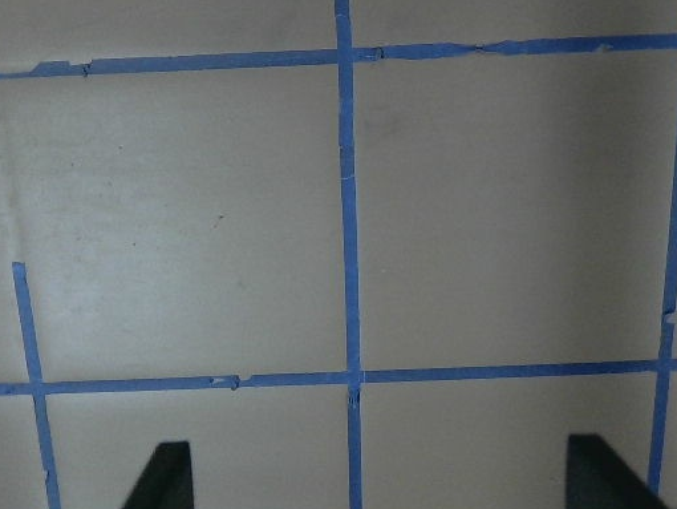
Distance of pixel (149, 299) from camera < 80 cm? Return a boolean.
True
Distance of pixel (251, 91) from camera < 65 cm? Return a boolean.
True
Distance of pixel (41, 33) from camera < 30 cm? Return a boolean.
False
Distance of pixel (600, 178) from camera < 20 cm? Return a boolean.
False
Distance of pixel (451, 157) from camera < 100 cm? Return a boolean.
True
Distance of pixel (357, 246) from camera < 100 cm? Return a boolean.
True
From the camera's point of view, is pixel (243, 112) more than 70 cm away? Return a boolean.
False
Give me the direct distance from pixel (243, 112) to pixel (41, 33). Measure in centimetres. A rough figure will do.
15 cm
